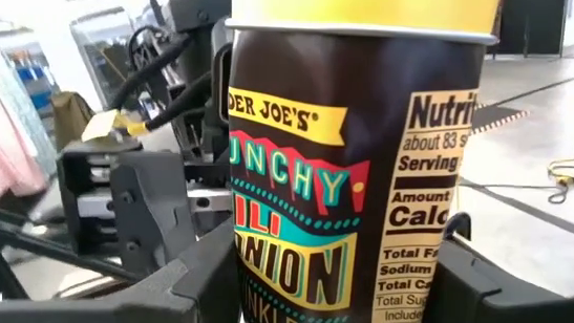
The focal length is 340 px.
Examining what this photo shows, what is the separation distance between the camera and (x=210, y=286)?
6.8 cm

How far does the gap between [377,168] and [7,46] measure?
453.5 centimetres

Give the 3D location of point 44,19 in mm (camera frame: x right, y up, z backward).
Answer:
(-2483, 1456, -3456)

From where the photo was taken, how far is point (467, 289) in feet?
0.211

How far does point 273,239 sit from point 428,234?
0.031 metres

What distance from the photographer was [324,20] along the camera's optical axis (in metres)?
0.055

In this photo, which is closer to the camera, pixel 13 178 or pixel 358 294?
pixel 358 294

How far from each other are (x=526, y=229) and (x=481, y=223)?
208mm

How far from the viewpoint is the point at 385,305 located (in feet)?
0.236

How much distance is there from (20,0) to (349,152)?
178.57 inches

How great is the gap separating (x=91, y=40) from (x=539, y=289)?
4.389 metres

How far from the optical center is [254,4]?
6.2 centimetres

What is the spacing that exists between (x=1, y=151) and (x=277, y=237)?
11.547ft

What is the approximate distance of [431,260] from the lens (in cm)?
7.0

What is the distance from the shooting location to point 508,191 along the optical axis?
2.106 m

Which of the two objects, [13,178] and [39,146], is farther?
[39,146]

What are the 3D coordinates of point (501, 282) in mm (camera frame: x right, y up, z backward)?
(40, -23, -64)

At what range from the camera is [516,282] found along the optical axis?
0.211ft

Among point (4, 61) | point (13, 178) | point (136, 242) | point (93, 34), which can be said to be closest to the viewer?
point (136, 242)

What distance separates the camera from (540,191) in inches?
79.98

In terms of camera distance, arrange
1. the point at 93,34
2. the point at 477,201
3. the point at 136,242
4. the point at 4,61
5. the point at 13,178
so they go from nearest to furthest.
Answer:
the point at 136,242, the point at 477,201, the point at 13,178, the point at 4,61, the point at 93,34

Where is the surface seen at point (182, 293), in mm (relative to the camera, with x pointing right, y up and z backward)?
(-19, -23, -60)
